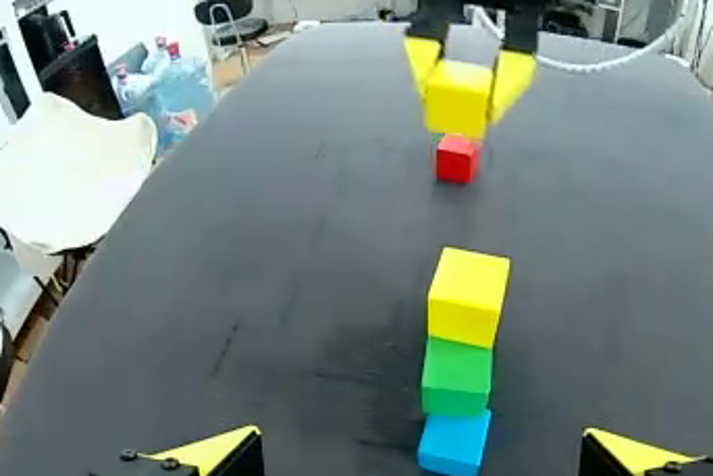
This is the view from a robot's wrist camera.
[request] Can you confirm whether the yellow cube near (470,281) is wider than 0.71 inches? True or false?
[reply] true
[request] Tell me whether the blue cube near (452,443) needs to go down or up in the image to reach the green cube near (456,368).
[reply] up
[request] Is the width of the green cube near (456,368) greater than 1.6 inches? True or false?
[reply] false
